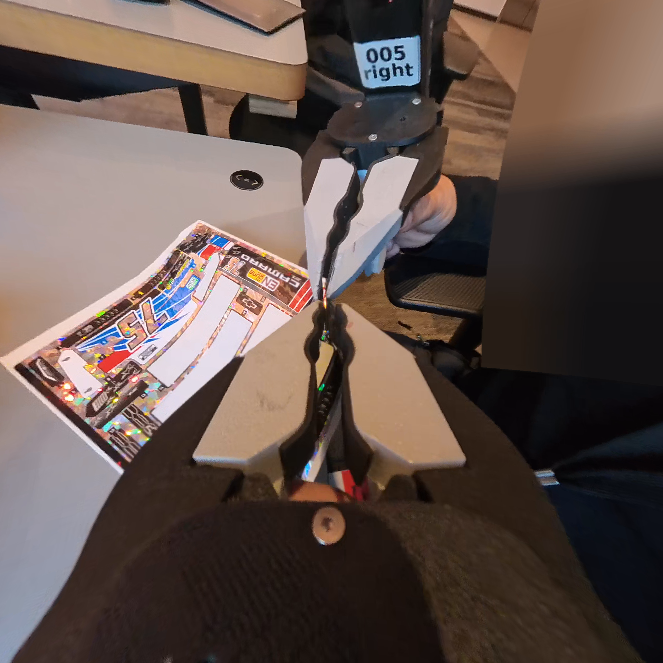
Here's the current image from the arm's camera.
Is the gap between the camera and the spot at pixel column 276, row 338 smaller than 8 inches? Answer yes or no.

Yes.

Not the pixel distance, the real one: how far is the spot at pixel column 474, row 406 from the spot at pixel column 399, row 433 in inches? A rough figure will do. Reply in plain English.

Around 1 inch.

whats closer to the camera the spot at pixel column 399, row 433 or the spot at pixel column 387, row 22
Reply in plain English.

It looks like the spot at pixel column 399, row 433 is nearer.

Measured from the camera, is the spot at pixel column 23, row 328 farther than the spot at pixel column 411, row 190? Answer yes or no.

Yes.

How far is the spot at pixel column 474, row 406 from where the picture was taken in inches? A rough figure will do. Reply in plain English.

I'd say 3 inches.

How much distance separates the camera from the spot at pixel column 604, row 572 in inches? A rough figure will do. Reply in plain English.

Somewhere near 5 inches.

